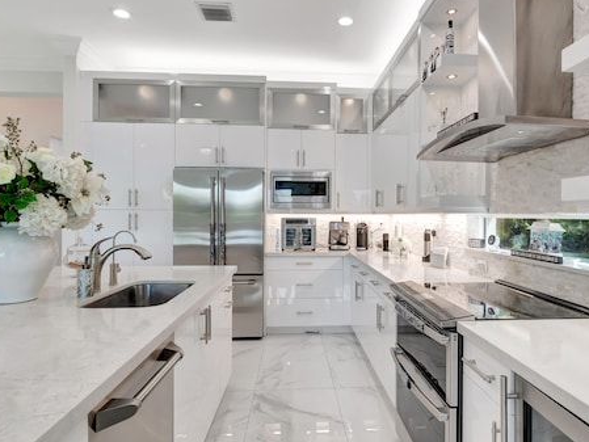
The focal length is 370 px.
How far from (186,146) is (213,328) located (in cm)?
240

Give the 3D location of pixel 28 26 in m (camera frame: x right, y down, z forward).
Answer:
(-2.46, -1.81, 3.55)

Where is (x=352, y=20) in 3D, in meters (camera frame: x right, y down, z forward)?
(0.53, -1.80, 3.20)

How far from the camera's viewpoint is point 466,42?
7.79ft

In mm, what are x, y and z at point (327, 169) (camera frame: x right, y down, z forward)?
(387, -589, 4140)

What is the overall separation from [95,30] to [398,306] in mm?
3733

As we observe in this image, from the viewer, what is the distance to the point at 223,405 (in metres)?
2.61

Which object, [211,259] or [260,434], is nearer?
[260,434]

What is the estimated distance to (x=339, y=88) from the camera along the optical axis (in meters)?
4.17

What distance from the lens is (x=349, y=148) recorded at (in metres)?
4.16

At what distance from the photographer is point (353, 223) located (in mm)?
4468

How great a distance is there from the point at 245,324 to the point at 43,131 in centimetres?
488

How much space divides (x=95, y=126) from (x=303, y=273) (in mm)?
2690

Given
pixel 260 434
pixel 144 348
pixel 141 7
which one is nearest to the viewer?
pixel 144 348

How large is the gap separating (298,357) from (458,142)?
8.16 feet

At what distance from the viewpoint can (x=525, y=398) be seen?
1.04 metres

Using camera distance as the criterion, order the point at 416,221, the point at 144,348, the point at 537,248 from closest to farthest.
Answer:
the point at 144,348 → the point at 537,248 → the point at 416,221

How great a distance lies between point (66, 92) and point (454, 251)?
13.3 feet

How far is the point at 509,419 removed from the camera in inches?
42.2

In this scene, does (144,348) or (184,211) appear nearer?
(144,348)

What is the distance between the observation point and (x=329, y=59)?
159 inches

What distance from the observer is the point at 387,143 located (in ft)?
11.3

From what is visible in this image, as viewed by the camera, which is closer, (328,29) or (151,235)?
(328,29)
